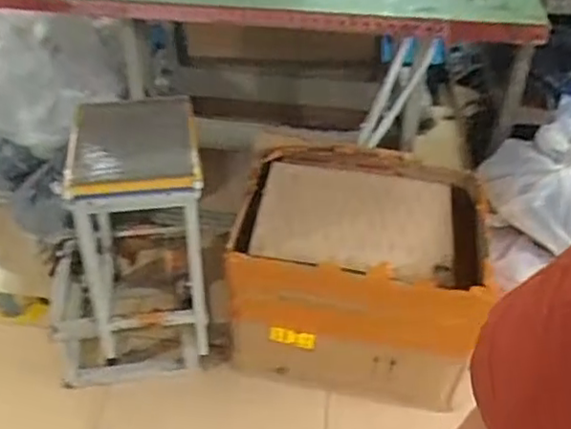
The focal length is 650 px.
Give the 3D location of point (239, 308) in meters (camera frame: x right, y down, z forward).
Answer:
(-0.101, 0.207, 1.412)

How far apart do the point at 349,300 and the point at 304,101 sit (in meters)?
0.99

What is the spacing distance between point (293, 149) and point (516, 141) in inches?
21.46

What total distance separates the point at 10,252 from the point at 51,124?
520 millimetres

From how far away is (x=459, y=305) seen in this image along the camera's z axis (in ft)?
4.09

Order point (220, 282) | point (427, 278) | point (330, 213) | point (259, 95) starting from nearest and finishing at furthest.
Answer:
1. point (427, 278)
2. point (330, 213)
3. point (220, 282)
4. point (259, 95)

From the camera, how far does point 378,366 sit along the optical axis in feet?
4.55

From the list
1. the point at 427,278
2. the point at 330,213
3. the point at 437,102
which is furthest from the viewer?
the point at 437,102

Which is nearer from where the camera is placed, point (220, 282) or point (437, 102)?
point (220, 282)

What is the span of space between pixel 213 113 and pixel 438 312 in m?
1.23

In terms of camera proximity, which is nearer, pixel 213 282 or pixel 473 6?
pixel 473 6

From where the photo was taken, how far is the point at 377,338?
1.34 meters

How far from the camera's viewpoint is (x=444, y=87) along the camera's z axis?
2.30 metres

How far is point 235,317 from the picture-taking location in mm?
1436

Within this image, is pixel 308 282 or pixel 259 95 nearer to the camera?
pixel 308 282

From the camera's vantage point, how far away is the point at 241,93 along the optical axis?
2029 mm

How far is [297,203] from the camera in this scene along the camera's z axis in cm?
143.5

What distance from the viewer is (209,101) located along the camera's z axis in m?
2.16

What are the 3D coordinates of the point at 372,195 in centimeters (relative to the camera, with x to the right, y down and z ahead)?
(19.4, -4.2, 145.4)

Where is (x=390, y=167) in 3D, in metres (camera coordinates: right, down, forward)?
(0.249, -0.112, 1.547)

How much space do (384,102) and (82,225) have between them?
771 millimetres

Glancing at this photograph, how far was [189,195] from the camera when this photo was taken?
1128 millimetres

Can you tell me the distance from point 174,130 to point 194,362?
556mm
